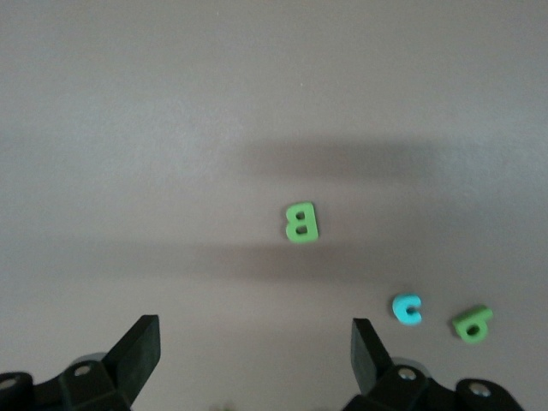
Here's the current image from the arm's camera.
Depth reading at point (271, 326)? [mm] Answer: 302 millimetres
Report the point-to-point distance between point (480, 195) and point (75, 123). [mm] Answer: 346 millimetres
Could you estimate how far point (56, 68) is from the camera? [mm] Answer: 262 millimetres
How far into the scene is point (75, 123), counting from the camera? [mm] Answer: 269 millimetres
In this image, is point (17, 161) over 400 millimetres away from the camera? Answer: no
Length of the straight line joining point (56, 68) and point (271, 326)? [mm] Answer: 281 millimetres
